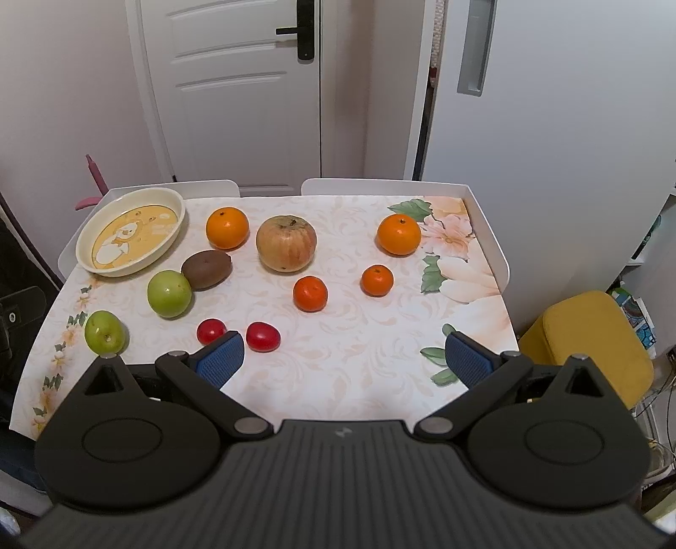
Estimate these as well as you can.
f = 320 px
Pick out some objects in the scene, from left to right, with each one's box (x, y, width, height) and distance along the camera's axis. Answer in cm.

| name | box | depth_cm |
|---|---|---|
| white yellow plate | [76, 187, 109, 90] | 43.6 |
| green apple | [84, 310, 42, 45] | 27.0 |
| white door | [141, 0, 180, 196] | 117.0 |
| green apple | [147, 270, 45, 48] | 31.3 |
| brown kiwi | [181, 250, 51, 41] | 35.2 |
| red cherry tomato | [196, 318, 30, 27] | 30.2 |
| orange fruit | [206, 207, 43, 43] | 39.6 |
| red cherry tomato | [246, 322, 35, 30] | 30.4 |
| orange fruit | [293, 276, 35, 36] | 33.8 |
| orange fruit | [361, 265, 33, 32] | 35.6 |
| orange fruit | [376, 214, 45, 42] | 39.8 |

